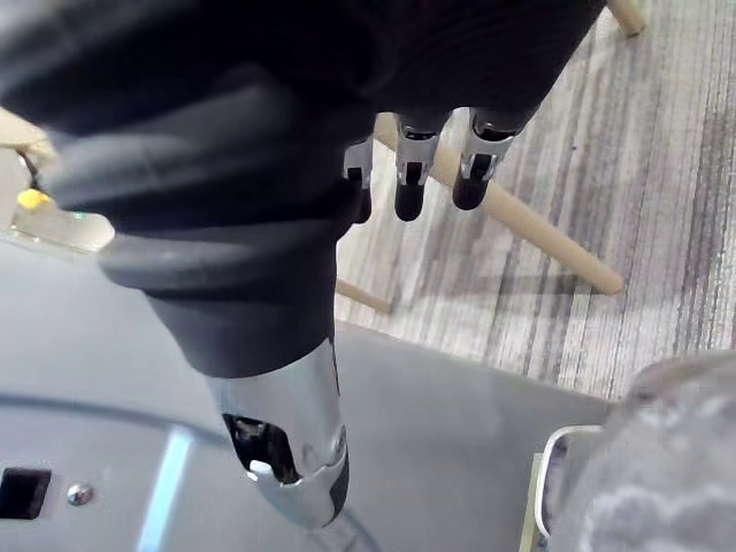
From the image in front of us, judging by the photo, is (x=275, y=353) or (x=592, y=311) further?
(x=592, y=311)

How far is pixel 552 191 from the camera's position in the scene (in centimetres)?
49.0

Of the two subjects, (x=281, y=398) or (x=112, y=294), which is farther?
(x=112, y=294)

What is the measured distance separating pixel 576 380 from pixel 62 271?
1.499ft

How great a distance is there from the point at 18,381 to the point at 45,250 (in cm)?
5.0

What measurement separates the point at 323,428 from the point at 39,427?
0.113 meters

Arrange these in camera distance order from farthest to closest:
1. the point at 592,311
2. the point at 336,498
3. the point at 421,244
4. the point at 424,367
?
the point at 421,244 → the point at 592,311 → the point at 424,367 → the point at 336,498

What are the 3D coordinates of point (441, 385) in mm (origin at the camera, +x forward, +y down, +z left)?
(224, 62, -53)

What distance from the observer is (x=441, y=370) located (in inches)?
8.86

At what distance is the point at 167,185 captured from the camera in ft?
0.151

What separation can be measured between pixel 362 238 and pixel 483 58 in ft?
2.785

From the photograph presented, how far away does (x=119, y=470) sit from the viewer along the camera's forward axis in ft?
0.429

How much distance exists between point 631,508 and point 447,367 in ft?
0.410

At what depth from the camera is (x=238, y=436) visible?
7.1 centimetres

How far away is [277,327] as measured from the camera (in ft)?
0.197

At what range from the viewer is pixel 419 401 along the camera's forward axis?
0.699 feet

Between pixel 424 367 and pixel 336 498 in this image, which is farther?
pixel 424 367

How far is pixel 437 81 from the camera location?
0.185ft

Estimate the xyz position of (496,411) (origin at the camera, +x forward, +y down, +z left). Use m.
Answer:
(0.248, 0.087, -0.098)

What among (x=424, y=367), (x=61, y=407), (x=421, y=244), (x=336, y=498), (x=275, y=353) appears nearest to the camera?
(x=275, y=353)

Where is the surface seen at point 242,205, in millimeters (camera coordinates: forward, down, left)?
(50, -12, 17)

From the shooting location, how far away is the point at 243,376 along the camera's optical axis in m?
0.063

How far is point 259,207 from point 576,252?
1.357ft
